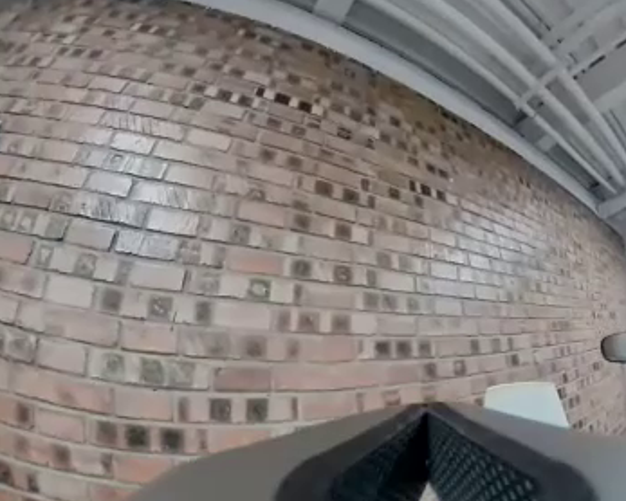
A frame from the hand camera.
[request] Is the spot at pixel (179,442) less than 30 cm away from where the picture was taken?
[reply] No
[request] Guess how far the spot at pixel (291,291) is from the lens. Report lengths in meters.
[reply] 0.605 m, roughly.
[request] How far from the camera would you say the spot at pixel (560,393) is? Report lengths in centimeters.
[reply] That's 66.6 cm.
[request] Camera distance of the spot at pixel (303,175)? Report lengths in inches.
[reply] Somewhere near 28.7 in.
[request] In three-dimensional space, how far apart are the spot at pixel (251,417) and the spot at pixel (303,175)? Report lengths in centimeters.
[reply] It comes to 57.1 cm.
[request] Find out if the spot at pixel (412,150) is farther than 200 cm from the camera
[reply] No
